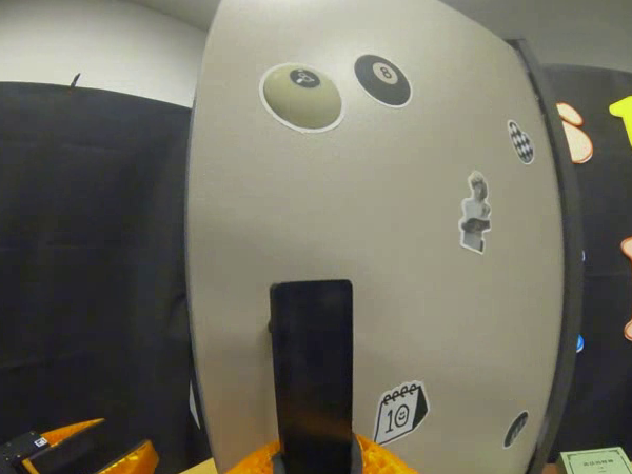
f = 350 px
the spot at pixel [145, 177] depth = 66.8 centimetres.
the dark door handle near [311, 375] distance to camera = 10.7 centimetres.
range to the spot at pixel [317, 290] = 11.3 centimetres.
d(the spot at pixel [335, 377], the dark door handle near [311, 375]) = 0.9 centimetres.
